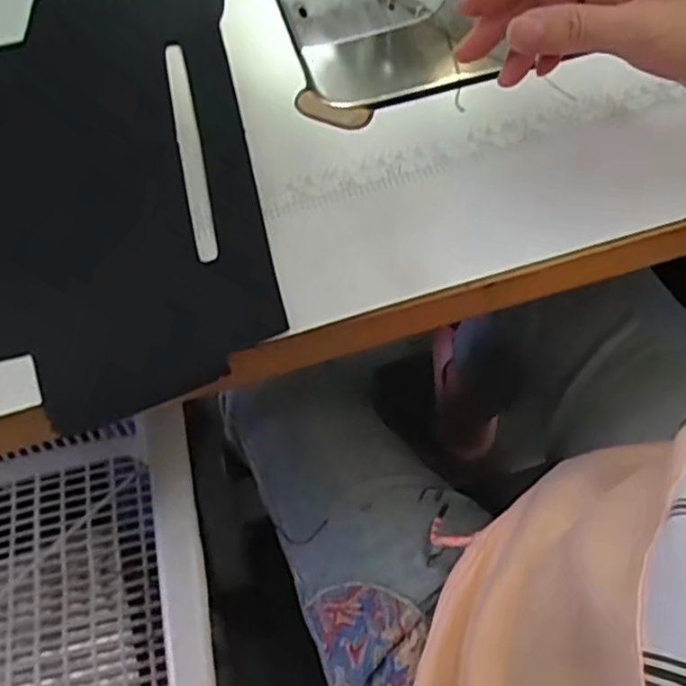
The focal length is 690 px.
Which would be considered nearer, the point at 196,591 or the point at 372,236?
the point at 372,236

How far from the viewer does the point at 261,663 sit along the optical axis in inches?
35.58

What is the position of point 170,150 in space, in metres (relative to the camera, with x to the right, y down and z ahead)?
(-0.094, -0.105, 0.378)

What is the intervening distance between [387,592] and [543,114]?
0.996ft

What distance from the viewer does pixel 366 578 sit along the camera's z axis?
459 mm

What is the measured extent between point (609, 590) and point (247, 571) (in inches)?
29.13

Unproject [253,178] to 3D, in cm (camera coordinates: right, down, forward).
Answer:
(-4.7, -8.6, 36.3)

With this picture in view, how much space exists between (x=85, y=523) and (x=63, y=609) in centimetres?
6.3

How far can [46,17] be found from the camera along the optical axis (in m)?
0.429

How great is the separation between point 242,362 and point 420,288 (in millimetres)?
92

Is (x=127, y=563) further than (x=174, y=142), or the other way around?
(x=127, y=563)

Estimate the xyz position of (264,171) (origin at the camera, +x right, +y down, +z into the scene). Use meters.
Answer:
(-0.041, -0.090, 0.365)

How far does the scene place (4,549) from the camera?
53.5cm

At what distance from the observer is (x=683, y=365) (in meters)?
0.496

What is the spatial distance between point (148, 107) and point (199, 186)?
0.071m

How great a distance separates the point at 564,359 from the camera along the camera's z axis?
54.5 cm

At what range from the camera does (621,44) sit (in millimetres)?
288

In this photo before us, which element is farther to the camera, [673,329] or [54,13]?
[673,329]

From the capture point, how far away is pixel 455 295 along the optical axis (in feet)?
1.102

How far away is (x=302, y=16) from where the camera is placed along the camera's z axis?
0.418 metres

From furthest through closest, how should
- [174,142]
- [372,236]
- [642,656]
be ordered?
1. [174,142]
2. [372,236]
3. [642,656]

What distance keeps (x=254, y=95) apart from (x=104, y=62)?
0.097 metres

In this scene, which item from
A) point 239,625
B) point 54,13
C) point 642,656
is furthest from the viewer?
point 239,625
